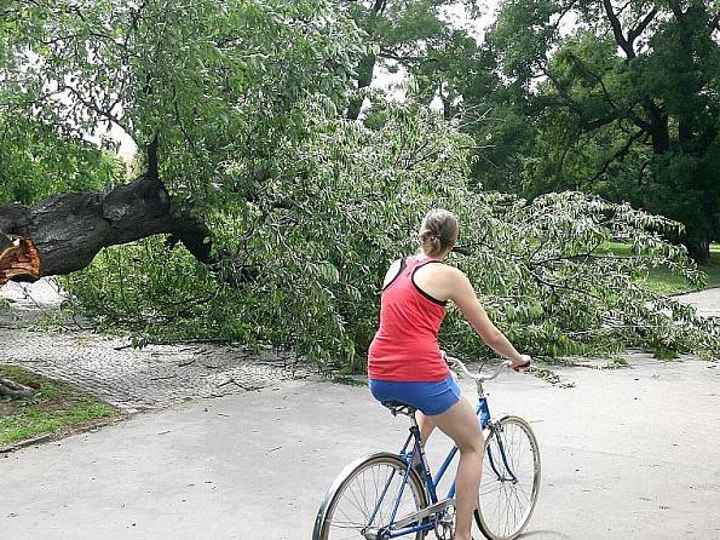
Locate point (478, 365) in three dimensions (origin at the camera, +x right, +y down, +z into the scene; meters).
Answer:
(1.38, 1.11, 10.50)

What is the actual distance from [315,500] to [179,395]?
3592mm

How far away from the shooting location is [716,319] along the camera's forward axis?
1196 centimetres

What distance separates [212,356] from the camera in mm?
11025

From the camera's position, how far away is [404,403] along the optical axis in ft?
13.2

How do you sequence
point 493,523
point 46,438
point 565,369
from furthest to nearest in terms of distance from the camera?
point 565,369
point 46,438
point 493,523

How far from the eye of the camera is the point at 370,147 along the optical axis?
10.8 meters

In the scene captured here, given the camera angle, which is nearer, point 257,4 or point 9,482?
point 9,482

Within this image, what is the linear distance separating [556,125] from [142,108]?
27269mm

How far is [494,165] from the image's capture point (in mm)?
32820

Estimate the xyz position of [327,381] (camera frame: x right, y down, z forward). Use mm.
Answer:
(-348, 1188, 9469)

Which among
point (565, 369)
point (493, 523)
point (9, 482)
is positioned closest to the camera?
point (493, 523)

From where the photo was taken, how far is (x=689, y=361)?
36.8ft

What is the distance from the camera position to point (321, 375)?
9.78 meters

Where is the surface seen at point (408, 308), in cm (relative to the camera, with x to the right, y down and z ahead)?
(22, 17, 404)

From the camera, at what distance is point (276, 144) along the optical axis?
9691 mm

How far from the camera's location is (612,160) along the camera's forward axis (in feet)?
119

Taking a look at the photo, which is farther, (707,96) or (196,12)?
(707,96)

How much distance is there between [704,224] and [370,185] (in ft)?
78.4

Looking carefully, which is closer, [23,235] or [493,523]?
[493,523]

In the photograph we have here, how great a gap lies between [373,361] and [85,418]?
4.36 m

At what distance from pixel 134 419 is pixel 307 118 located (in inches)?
154

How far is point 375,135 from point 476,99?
2305 centimetres
